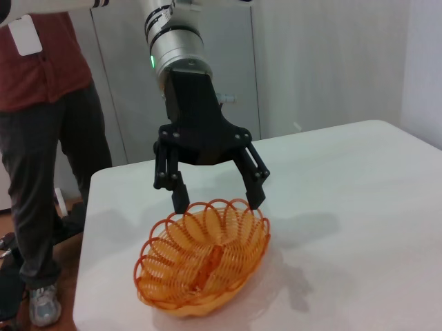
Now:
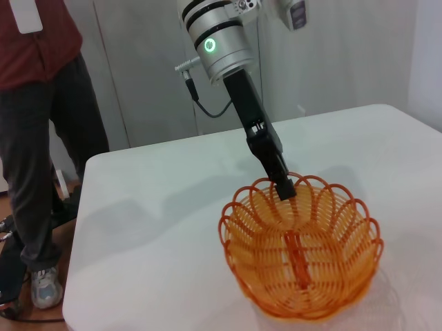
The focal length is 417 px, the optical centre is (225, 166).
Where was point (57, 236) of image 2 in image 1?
[56, 254]
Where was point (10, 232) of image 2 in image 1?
[9, 249]
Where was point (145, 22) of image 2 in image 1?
[144, 43]
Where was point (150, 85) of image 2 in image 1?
[149, 104]
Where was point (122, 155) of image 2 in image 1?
[126, 169]
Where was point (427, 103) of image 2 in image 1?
[419, 118]
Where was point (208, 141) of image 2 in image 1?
hidden
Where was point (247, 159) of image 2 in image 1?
hidden
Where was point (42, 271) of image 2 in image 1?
[41, 289]
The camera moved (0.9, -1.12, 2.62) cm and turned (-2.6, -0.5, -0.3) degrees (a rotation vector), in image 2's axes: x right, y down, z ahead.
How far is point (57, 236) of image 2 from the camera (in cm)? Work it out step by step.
In image 1: (56, 254)
Lens distortion: small
Corrected for the turn = (56, 254) rotated by (2.6, 0.5, 0.3) degrees = (61, 233)
Parallax in x = 61 − 57 = 4 px, too small to triangulate
Depth by eye ≈ 198.5 cm
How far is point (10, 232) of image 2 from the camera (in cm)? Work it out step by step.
In image 1: (9, 249)
Lens distortion: small
Corrected for the turn = (9, 249) rotated by (2.6, 0.5, 0.3) degrees = (15, 228)
Parallax in x = 15 − 10 = 5 px, too small to triangulate
Depth by eye ≈ 186.8 cm
